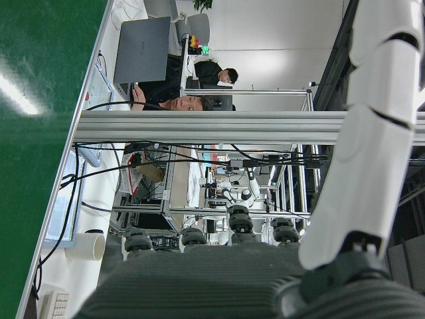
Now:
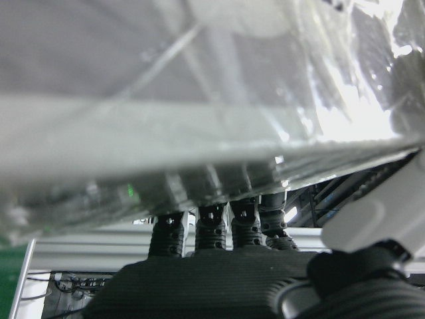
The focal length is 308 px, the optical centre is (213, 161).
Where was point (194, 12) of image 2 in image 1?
out of view
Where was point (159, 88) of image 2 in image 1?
out of view
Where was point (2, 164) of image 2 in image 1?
out of view
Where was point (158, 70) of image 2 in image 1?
out of view
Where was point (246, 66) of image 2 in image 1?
out of view
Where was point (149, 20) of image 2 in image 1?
out of view
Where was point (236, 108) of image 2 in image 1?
out of view
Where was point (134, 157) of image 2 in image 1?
out of view
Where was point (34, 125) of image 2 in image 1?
out of view
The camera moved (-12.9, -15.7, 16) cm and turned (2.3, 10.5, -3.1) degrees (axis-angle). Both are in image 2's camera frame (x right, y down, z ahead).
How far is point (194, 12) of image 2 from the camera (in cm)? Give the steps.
Same point in image 1: out of view, so can't triangulate
Depth by eye: about 15.1 cm
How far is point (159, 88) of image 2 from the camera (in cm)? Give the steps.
Same point in image 1: out of view, so can't triangulate
Depth by eye: about 13.0 cm
